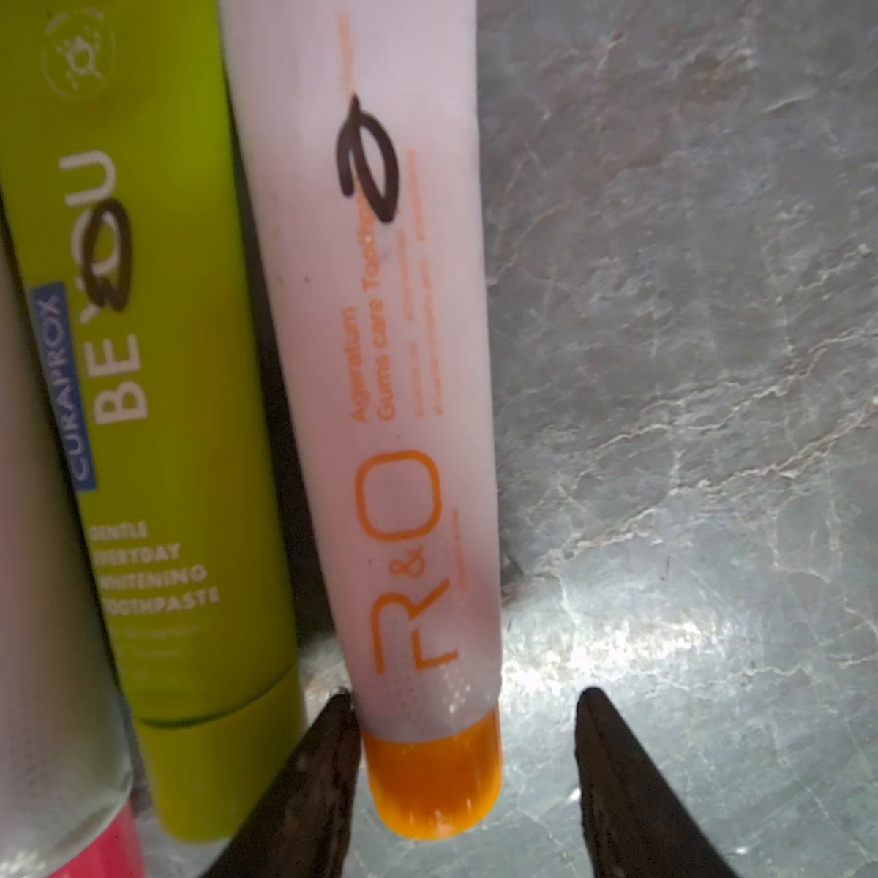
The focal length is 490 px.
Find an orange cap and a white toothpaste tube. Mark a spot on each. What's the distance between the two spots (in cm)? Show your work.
Orange cap: pixel (430, 774), depth ≈ 8.8 cm
White toothpaste tube: pixel (377, 342), depth ≈ 7.8 cm
Offset across the image ≈ 7.1 cm
Depth offset = 8.8 - 7.8 = 1.0 cm
Distance = √(offset across the image² + depth offset²) = √(7.1² + 1.0²) = 7.2 cm
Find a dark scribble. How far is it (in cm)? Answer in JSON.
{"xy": [373, 164], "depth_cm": 7.6}
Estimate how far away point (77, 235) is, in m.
0.08
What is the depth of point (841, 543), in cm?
12.5
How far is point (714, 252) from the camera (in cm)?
11.0
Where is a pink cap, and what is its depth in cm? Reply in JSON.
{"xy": [113, 852], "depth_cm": 9.7}
